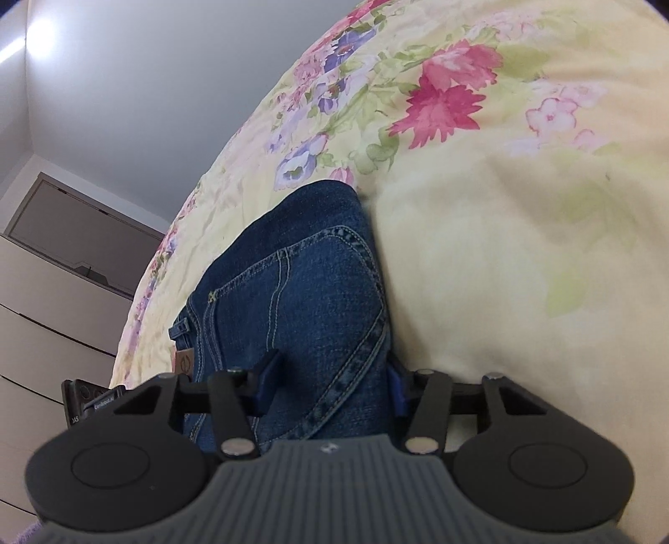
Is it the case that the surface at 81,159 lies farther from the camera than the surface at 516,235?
yes

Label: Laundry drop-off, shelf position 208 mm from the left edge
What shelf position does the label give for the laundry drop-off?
The label gives a shelf position of 208 mm from the left edge.

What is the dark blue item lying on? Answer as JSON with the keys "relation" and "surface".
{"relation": "on", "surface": "cream floral sheet"}

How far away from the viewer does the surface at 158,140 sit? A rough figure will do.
about 193 cm

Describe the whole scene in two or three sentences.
A black and grey gripper reaches toward a folded blue denim garment lying on a cream sheet printed with pink and purple flowers. The view is tilted, with a pale wall or ceiling at the upper left. Light-coloured panels with dark lines between them are visible along the left side.

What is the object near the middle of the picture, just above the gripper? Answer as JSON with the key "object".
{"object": "folded denim garment"}

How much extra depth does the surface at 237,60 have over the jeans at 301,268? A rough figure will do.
about 126 cm

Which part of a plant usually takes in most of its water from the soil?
The roots

